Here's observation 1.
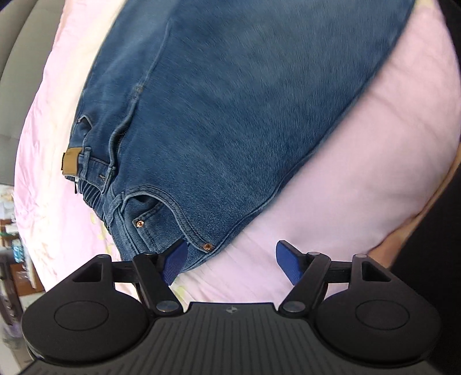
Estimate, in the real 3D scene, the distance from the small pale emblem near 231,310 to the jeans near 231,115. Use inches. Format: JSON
{"result_in": 5.9}
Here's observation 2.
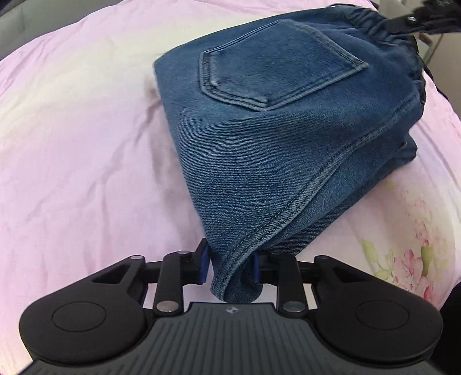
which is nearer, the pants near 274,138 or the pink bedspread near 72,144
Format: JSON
{"result": "pants"}
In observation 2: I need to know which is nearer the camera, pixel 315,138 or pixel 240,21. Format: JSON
{"result": "pixel 315,138"}
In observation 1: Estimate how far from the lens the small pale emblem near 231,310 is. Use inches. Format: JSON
{"result_in": 2.4}
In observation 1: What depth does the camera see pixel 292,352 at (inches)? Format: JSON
{"result_in": 1.7}
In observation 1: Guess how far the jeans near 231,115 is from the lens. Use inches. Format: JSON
{"result_in": 6.7}
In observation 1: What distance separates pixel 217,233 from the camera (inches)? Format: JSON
{"result_in": 7.3}
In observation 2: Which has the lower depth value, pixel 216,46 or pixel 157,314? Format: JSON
{"result": "pixel 157,314"}
